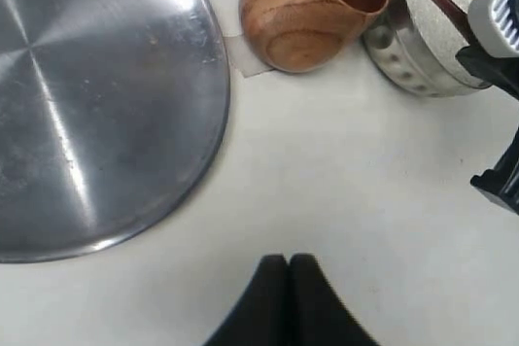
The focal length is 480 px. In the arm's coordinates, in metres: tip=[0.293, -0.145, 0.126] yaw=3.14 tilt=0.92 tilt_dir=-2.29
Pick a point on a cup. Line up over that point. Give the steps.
Cup: pixel (308, 3)
Spot straight below the gripper: (93, 297)
Gap right in the image ≈ 0.078 m
Gap up in the image ≈ 0.155 m
Image right, in the arm's axes = (cos(yaw), sin(yaw)) = (cos(3.14), sin(3.14)) = (-1.000, 0.002)
Image up, in the arm's axes = (-sin(yaw), cos(yaw)) = (-0.002, -1.000)
Move = gap right × image right + gap up × image up = 0.078 × (-1.000, 0.002) + 0.155 × (-0.002, -1.000) = (-0.078, -0.155) m
Target = tip + move = (0.293, -0.145) + (-0.078, -0.155) = (0.215, -0.300) m
Length of the move = √((-0.078)² + (-0.155)²) = 0.174 m
Lined up already (within 0.02 m)? 0.174 ≥ 0.02, so no
